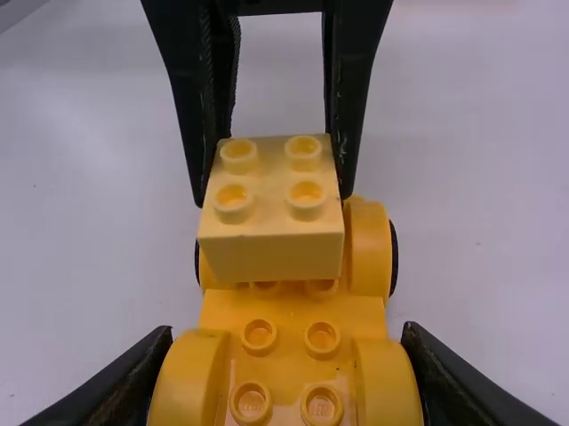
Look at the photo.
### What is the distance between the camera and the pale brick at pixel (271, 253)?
Approx. 8.6 centimeters

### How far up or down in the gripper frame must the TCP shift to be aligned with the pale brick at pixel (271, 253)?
2.7 centimeters up

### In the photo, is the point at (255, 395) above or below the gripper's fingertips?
Below

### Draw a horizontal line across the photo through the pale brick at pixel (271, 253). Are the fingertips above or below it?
Below

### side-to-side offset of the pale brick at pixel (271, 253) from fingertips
0.4 centimeters to the left

